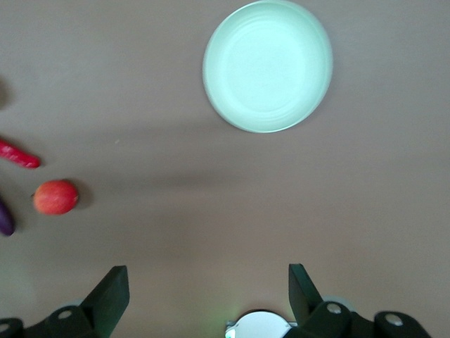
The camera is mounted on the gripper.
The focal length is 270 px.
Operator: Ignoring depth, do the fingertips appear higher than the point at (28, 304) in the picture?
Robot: Yes.
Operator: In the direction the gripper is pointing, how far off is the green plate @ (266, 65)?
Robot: 37 centimetres.
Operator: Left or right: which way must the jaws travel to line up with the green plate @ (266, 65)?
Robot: Right.
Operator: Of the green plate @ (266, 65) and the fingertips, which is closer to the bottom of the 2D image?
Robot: The fingertips.
